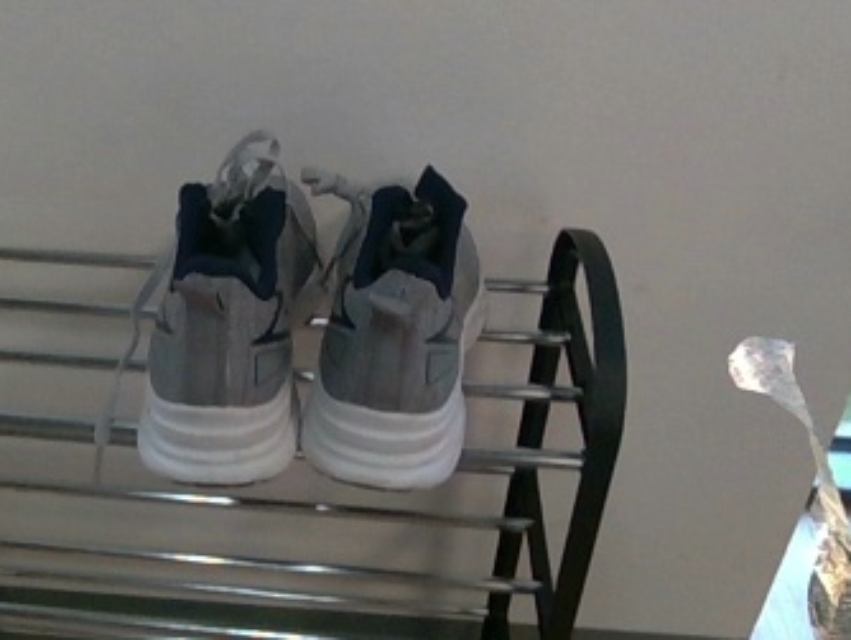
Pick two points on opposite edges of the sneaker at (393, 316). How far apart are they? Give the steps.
True size ≈ 15.2 cm
Opposite edges: (392, 488), (395, 184)
Size in the image = √((395 - 392)² + (488 - 184)²) = 304 px
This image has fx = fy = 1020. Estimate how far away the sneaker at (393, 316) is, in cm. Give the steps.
Distance = focal length · true size / size in the image = 1020 · 15.2 / 304 = 51.0 cm
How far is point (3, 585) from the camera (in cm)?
92.8
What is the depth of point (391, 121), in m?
0.625
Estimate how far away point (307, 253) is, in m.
0.544
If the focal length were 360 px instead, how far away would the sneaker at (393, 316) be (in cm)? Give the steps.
Distance = focal length · true size / size in the image = 360 · 15.2 / 304 = 18.0 cm
